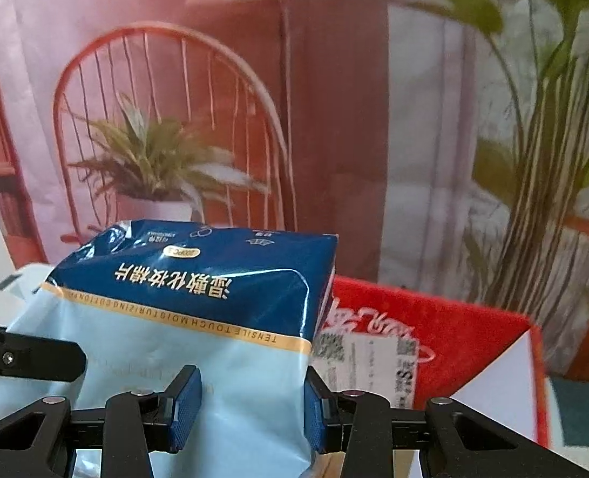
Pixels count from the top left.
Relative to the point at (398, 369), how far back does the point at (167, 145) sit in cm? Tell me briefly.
25 centimeters.

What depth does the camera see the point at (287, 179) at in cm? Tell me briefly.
Its depth is about 48 centimeters.

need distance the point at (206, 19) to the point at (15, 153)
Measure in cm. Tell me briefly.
They're about 49 centimeters apart.

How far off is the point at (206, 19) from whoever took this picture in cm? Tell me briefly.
I'd estimate 41 centimeters.

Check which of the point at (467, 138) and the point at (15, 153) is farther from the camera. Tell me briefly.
The point at (15, 153) is the more distant one.

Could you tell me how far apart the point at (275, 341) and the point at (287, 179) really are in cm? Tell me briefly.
About 36 centimeters apart.

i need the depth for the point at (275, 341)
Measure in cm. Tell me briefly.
14 centimeters from the camera.

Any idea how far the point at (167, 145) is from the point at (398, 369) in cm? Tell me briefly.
Roughly 41 centimeters.

